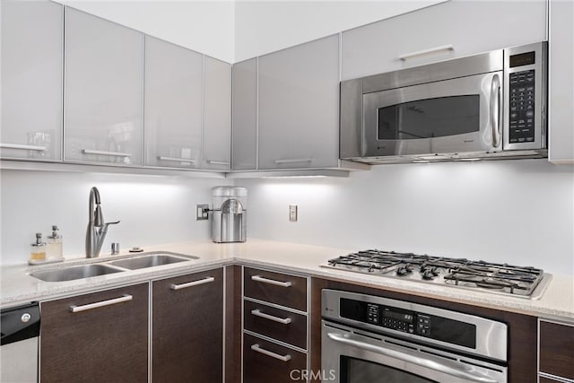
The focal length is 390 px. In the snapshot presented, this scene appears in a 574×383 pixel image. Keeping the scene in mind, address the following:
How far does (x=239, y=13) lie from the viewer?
2.92 metres

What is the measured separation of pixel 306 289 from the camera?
1865 mm

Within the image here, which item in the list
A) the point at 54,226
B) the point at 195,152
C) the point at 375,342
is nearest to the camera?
the point at 375,342

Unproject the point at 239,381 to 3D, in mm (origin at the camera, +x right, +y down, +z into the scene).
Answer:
(-256, 1034, 2133)

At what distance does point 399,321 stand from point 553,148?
34.5 inches

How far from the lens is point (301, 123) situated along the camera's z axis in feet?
7.32

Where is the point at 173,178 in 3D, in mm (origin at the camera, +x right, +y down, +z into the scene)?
(-752, -89, 2600)

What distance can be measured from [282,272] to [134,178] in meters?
1.10

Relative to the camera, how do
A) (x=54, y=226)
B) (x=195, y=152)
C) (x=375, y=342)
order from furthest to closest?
(x=195, y=152) > (x=54, y=226) > (x=375, y=342)

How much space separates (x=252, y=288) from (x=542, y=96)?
1.56 meters

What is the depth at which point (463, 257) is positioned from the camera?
6.57 feet

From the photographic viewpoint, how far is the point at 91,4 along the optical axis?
213 centimetres

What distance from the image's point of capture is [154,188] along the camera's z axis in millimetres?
2492

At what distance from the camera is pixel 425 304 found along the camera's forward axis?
5.02 feet

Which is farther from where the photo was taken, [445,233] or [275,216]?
[275,216]

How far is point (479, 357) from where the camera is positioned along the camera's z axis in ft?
4.62

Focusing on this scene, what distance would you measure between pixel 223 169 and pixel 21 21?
128cm

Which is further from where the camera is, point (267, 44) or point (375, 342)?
point (267, 44)

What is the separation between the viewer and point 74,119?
1.81m

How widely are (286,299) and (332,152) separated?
2.63 ft

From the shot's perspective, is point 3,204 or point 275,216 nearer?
point 3,204

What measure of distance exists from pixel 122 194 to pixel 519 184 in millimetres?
2117

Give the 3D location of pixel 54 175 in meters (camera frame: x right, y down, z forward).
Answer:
(-1.20, -0.08, 2.03)
